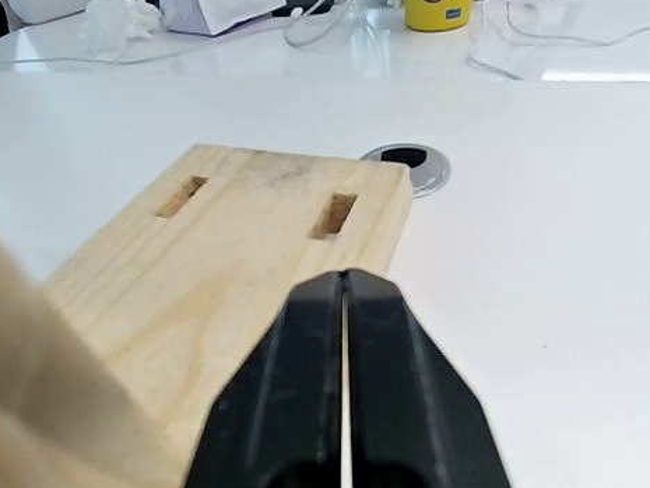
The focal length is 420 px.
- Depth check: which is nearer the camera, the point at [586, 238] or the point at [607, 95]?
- The point at [586, 238].
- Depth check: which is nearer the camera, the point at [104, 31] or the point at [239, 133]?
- The point at [239, 133].
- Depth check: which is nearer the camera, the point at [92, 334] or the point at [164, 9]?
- The point at [92, 334].
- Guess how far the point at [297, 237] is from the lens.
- 19.8 centimetres.
